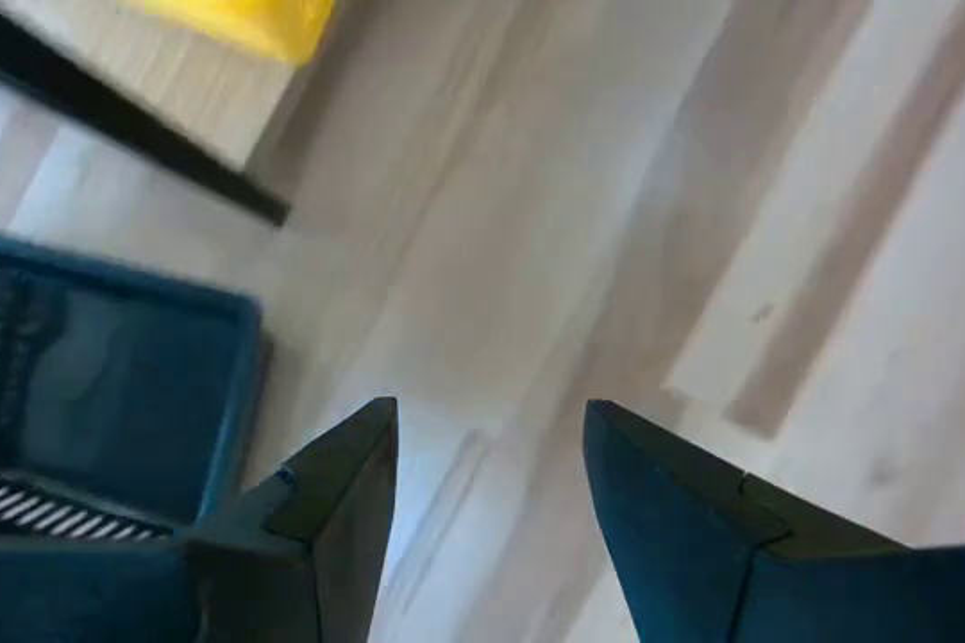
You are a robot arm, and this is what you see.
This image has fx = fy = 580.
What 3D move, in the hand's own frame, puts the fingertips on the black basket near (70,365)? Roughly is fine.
0.17 metres to the left, 0.04 metres down, 0.12 metres forward

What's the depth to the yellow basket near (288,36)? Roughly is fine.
0.18 metres

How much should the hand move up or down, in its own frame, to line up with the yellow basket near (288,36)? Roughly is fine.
0.08 metres up

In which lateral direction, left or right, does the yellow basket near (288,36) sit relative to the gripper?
left

